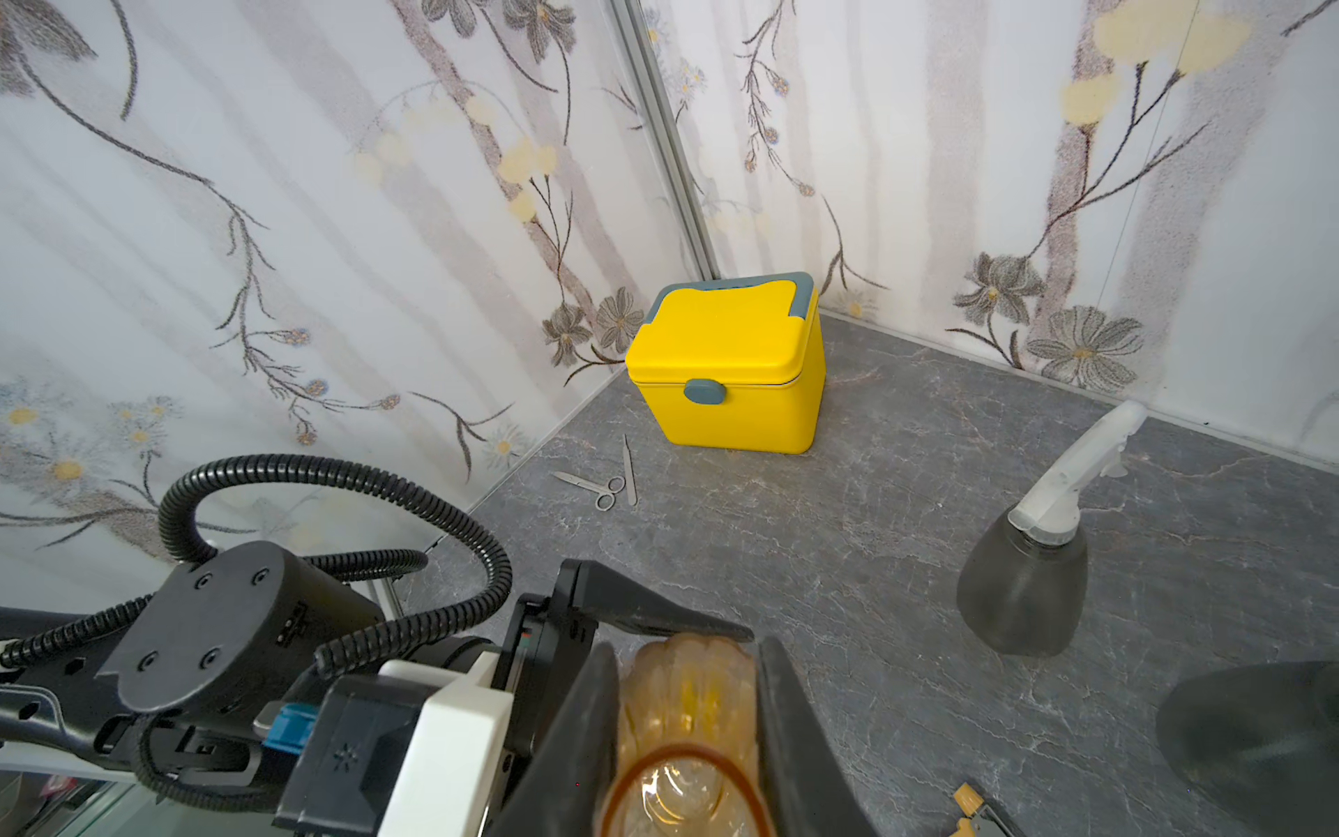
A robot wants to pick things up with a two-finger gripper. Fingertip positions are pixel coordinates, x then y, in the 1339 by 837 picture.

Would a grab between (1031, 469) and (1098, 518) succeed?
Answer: Yes

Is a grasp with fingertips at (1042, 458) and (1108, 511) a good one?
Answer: Yes

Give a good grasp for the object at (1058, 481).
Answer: [[1043, 458], [1099, 520]]

